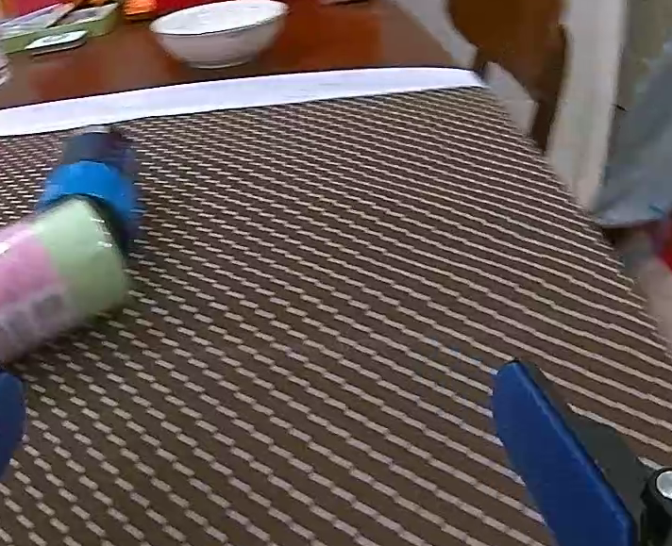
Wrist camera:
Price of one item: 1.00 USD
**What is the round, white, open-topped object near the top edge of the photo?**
A white bowl

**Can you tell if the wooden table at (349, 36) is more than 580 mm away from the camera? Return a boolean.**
true

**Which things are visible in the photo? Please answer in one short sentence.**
The photo shows a white bowl, a patterned brown mat, a pink and green cylindrical object, a blue and black object, a wooden table, a wooden chair and part of a person.

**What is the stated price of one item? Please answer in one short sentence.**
The stated price of one item is 1.00 USD.

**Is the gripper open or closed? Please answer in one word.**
Open

